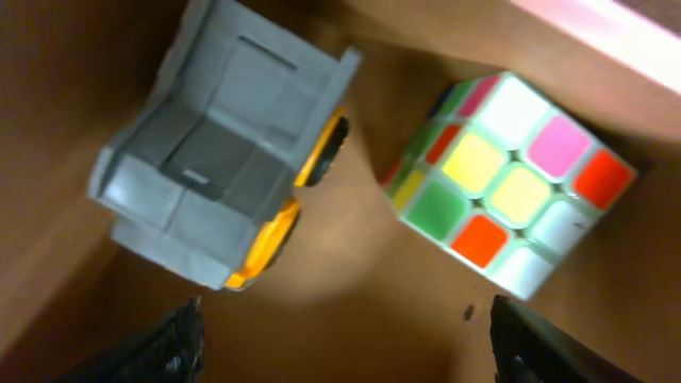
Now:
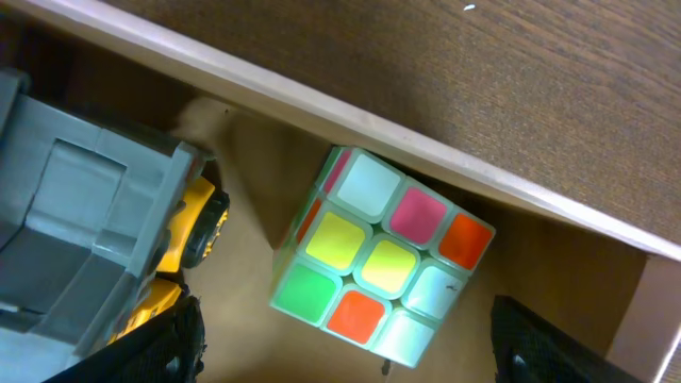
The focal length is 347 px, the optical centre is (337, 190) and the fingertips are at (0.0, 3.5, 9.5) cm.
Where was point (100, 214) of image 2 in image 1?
[269, 110]
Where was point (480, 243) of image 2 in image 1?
[617, 183]
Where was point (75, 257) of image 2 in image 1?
[244, 148]
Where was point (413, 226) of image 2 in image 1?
[551, 157]
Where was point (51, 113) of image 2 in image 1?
[240, 10]
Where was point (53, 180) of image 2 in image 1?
[233, 75]
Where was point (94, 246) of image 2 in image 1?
[259, 140]
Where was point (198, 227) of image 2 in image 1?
[329, 144]
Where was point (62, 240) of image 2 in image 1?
[234, 132]
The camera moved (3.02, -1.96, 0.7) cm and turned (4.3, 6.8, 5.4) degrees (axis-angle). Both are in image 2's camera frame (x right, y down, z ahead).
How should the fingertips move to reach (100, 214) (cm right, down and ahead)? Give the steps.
Same point in image 1: (269, 110)
Lens distortion: small
Without the rotation = (269, 110) rotated by (-4.3, -6.8, -5.4) degrees = (220, 144)
Disparity in x = 220 − 100 = 120 px
Pixels from centre = 220 − 337 = -117 px
Depth = (focal length × move right − pixels from centre × move ahead) ÷ disparity = (347 × 3.02 − (-117) × 0.7) ÷ 120 = (1047.94 − (-81.9)) ÷ 120 = 1129.84 ÷ 120 = 9.4 cm
Right of the camera = (x − centre x) × depth ÷ focal length = (100 − 337) × 9.4 ÷ 347 = -6.4 cm
Down from the camera = (y − centre y) × depth ÷ focal length = (214 − 190) × 9.4 ÷ 347 = 0.7 cm
Offset = (right, down, depth) − fingertips = (-6.4, 0.7, 9.4) − (0.0, 3.5, 9.5) = (-6.4, -2.8, -0.1) cm
Would the fingertips close on that exact spot? no
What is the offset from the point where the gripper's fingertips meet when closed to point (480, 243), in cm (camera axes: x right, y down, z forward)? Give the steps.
Same point in image 1: (617, 183)
Lens distortion: small
Without the rotation = (617, 183) rotated by (-4.3, -6.8, -5.4) degrees = (554, 186)
Disparity in x = 554 − 480 = 74 px
Pixels from centre = 554 − 337 = 217 px
Depth = (focal length × move right − pixels from centre × move ahead) ÷ disparity = (347 × 3.02 − 217 × 0.7) ÷ 74 = (1047.94 − 151.9) ÷ 74 = 896.04 ÷ 74 = 12.1 cm
Right of the camera = (x − centre x) × depth ÷ focal length = (480 − 337) × 12.1 ÷ 347 = 5.0 cm
Down from the camera = (y − centre y) × depth ÷ focal length = (243 − 190) × 12.1 ÷ 347 = 1.8 cm
Offset = (right, down, depth) − fingertips = (5.0, 1.8, 12.1) − (0.0, 3.5, 9.5) = (5.0, -1.7, 2.6) cm
Would the fingertips close on that exact spot? no
